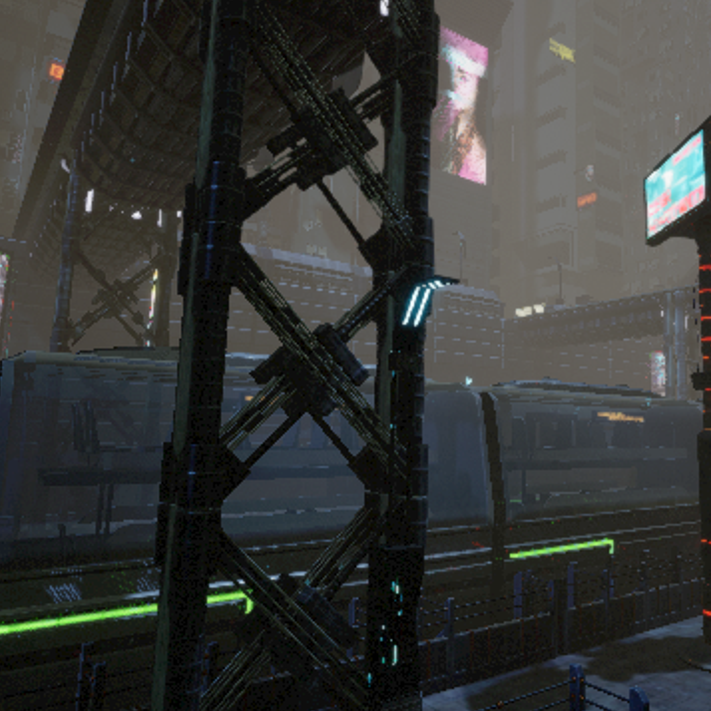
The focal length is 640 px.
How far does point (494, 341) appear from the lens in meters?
44.2

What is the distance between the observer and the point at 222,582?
32.1ft

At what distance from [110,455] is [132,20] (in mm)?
8370

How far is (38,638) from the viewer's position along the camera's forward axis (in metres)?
8.70

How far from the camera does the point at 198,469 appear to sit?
6800mm

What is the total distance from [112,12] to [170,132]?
244 centimetres

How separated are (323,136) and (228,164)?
53.2 inches

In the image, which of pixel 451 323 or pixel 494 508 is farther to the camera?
pixel 451 323

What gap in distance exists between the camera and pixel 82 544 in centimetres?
1139

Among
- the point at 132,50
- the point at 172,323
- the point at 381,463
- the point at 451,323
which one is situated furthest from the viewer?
the point at 451,323

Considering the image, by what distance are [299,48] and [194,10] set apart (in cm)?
165

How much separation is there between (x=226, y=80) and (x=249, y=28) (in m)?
0.74

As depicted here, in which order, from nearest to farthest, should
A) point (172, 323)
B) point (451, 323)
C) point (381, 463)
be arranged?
point (381, 463) < point (172, 323) < point (451, 323)

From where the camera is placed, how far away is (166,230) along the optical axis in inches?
820

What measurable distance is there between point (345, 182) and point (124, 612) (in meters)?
48.4

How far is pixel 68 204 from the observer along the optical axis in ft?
64.6

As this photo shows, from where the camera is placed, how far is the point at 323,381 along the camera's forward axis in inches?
301

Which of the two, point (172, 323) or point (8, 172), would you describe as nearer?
point (172, 323)

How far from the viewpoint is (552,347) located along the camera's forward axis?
45807mm

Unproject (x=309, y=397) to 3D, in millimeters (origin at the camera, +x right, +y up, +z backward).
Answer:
(-461, -470, -7535)

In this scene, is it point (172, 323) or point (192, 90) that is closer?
point (192, 90)

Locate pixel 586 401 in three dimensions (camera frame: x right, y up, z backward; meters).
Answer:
(9.53, -1.88, -24.94)

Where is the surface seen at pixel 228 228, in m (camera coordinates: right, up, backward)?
(-1.29, 1.37, -7.11)
